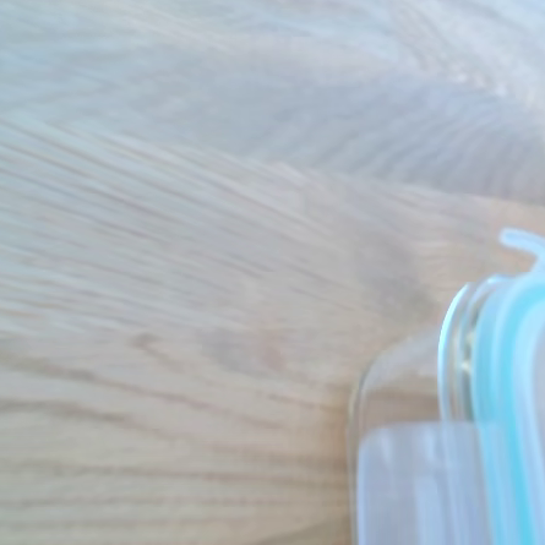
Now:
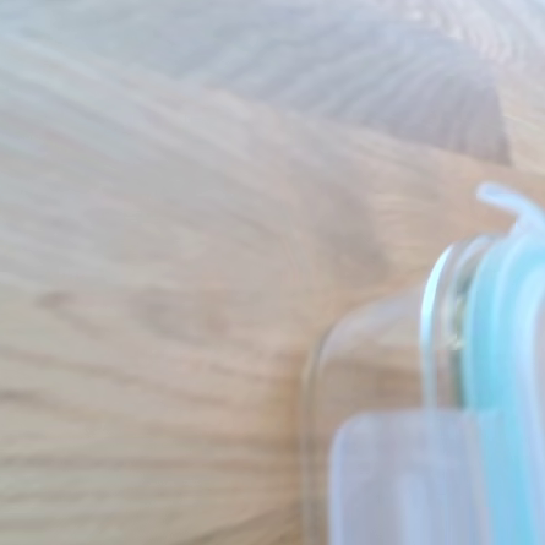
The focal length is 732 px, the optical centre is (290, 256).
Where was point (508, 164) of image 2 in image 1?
out of view
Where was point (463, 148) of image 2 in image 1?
[508, 195]
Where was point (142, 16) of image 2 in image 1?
[211, 106]
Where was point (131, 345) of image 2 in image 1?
[202, 378]
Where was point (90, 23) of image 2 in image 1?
[169, 116]
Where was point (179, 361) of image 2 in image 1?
[242, 391]
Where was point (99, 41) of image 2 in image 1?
[177, 129]
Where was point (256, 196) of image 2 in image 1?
[308, 249]
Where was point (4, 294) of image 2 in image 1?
[103, 337]
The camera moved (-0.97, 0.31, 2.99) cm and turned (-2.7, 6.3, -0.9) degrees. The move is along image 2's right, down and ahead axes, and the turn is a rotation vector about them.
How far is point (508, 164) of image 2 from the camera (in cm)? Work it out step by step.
Same point in image 1: out of view, so can't triangulate
Depth ≈ 31.4 cm
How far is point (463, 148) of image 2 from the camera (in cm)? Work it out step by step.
Same point in image 1: (508, 195)
Lens distortion: small
Without the rotation = (508, 195) rotated by (2.7, -6.3, 0.9) degrees = (425, 165)
Shift in x = 425 − 463 = -38 px
Pixels from centre = 425 − 290 = 135 px
Depth = (focal length × move right − pixels from centre × move ahead) ÷ shift = (732 × (-0.97) − 135 × 2.99) ÷ (-38) = (-710.04 − 403.65) ÷ (-38) = -1113.69 ÷ (-38) = 29.3 cm
